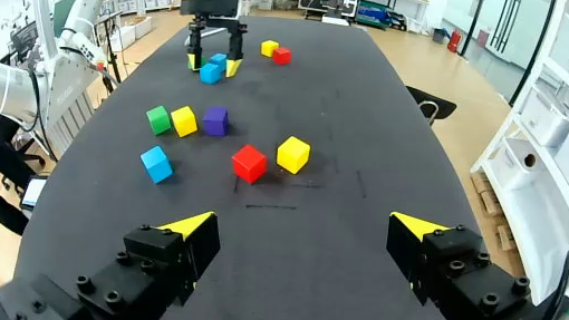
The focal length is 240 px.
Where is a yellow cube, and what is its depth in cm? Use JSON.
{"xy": [293, 153], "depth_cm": 29.1}
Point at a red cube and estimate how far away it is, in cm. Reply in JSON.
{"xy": [249, 161], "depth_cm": 27.1}
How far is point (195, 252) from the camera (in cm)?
7.9
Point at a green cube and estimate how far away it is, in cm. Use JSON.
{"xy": [160, 118], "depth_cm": 30.4}
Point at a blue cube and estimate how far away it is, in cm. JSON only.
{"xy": [154, 158], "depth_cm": 24.4}
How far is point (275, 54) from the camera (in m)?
0.529
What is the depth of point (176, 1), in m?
3.704
